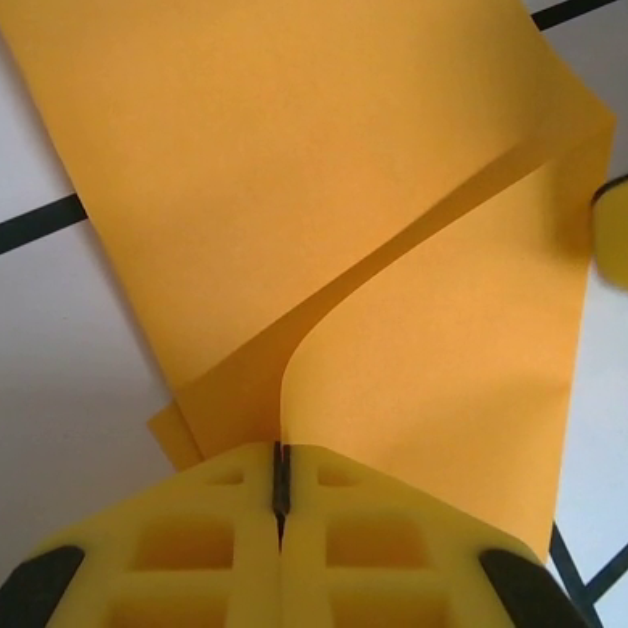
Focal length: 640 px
the orange-yellow paper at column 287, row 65 vertical alignment error from the gripper's centerline, hand camera (centimeters; positive means up) ... 5.2
forward gap from the jaw tips along the approach axis to the orange-yellow paper (centimeters) ... 3.7
